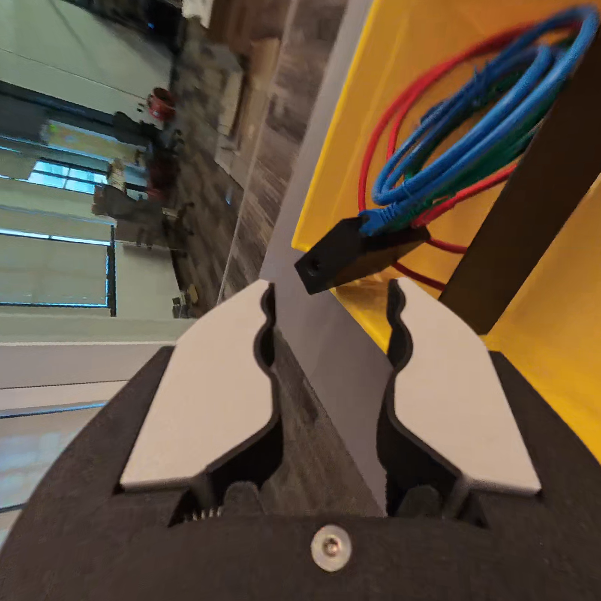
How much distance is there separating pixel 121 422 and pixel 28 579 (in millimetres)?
27

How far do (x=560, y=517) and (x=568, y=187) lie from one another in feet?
0.628

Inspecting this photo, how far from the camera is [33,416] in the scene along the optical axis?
2.780m

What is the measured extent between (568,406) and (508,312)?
7.0 centimetres

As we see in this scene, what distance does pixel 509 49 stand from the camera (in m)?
0.181

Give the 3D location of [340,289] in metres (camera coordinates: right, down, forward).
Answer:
(0.030, -0.008, 0.239)

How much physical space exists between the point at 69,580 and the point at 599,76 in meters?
0.234

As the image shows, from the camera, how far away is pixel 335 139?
10.24 inches

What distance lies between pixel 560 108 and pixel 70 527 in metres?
0.213

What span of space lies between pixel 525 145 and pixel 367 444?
29.8 centimetres

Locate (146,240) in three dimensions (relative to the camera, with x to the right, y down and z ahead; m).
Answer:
(-1.798, -0.732, 4.420)

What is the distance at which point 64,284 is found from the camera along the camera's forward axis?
417.4cm

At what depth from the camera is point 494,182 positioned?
0.186m

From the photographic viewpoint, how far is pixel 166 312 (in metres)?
4.185

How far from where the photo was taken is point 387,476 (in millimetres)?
317

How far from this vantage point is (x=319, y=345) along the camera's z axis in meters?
0.437

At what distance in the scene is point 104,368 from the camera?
3.041 metres

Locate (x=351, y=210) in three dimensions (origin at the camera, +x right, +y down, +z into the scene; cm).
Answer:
(4.7, -7.8, 29.5)
